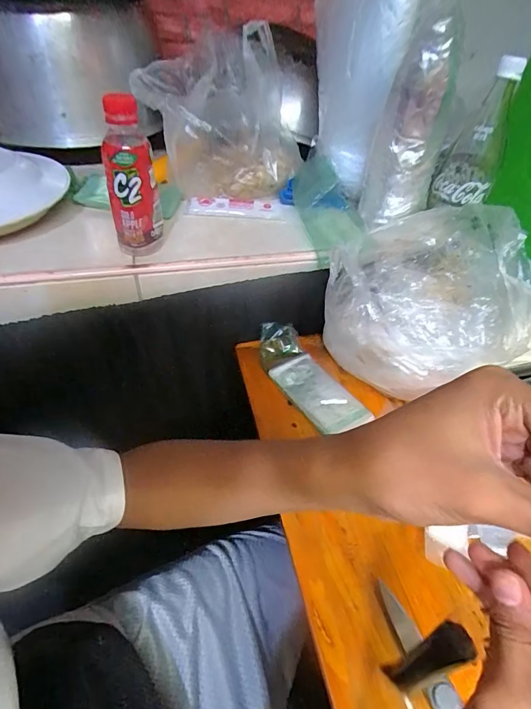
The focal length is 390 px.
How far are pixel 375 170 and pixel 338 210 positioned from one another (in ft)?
0.22

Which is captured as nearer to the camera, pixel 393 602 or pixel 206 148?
pixel 393 602

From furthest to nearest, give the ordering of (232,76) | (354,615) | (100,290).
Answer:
1. (232,76)
2. (100,290)
3. (354,615)

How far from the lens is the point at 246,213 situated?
535mm

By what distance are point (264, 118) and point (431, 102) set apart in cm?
22.0

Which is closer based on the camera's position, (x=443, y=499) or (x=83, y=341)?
(x=443, y=499)

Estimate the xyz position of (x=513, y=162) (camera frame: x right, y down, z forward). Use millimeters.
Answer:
(413, -319, 654)

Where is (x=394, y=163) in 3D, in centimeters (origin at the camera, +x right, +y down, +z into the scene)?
(14.9, -22.1, 45.4)

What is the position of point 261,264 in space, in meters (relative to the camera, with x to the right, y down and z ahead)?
(-0.005, -0.109, 0.477)

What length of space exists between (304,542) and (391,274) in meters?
0.29

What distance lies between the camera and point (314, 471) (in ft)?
0.68

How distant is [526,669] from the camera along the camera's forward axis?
0.558ft

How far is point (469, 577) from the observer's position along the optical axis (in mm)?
210

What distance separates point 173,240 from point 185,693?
1.673 feet

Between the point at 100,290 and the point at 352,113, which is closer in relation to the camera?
the point at 100,290

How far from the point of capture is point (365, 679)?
0.30 meters

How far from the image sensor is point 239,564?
0.54 m

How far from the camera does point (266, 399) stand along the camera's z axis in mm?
491

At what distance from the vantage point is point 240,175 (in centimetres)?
53.1

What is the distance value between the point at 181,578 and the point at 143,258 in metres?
0.40

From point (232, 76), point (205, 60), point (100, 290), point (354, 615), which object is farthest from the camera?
point (232, 76)

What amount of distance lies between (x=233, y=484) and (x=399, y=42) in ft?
1.66

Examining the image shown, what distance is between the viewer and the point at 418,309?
429 millimetres
